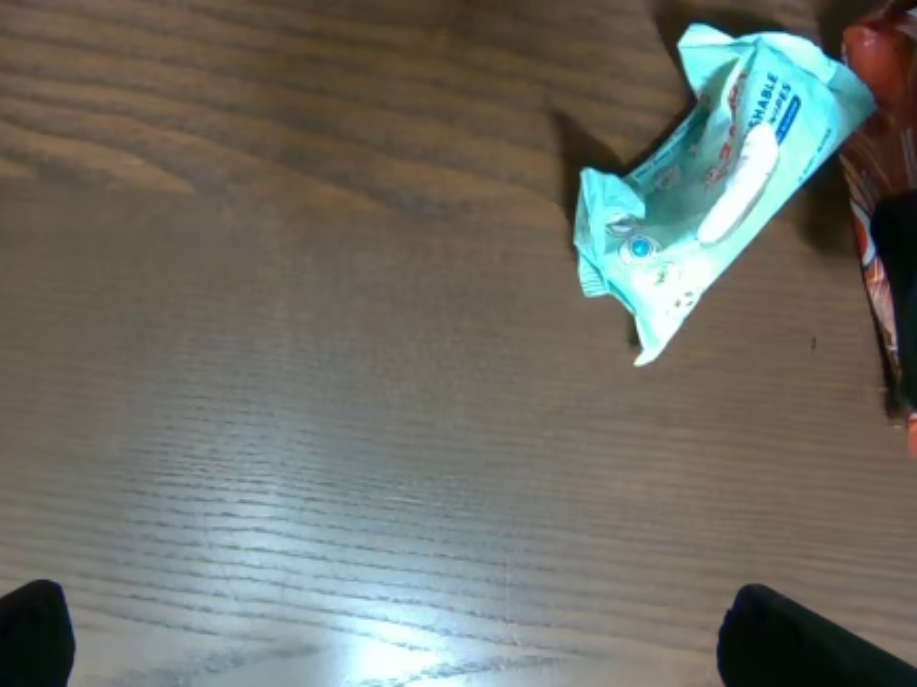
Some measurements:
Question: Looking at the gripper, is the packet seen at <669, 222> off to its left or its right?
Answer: right

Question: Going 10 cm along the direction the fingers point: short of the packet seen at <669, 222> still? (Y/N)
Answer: Y

